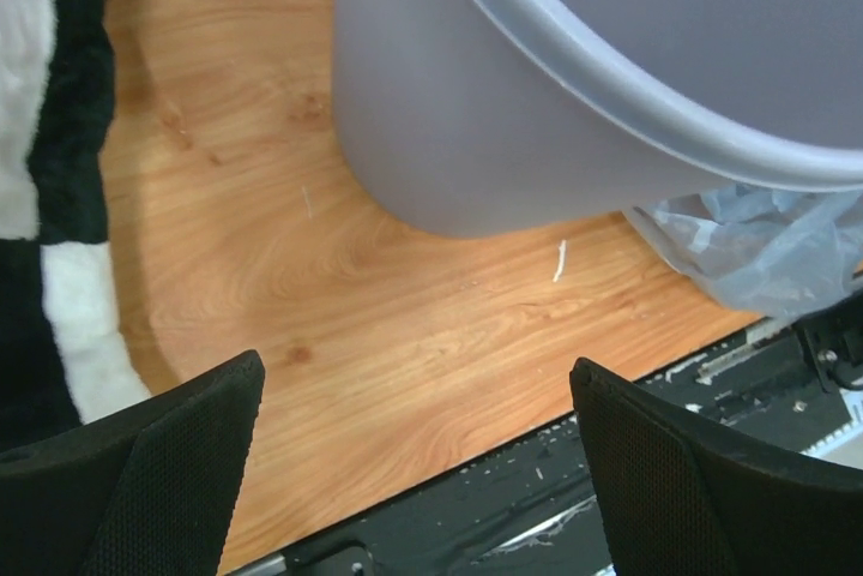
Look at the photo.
Operator: Left or right: where is the pale blue-grey trash bag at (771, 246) relative to the jaws?
Robot: right
Operator: Distance of the pale blue-grey trash bag from the lens? Answer in millimeters. Just the number.
Robot: 343
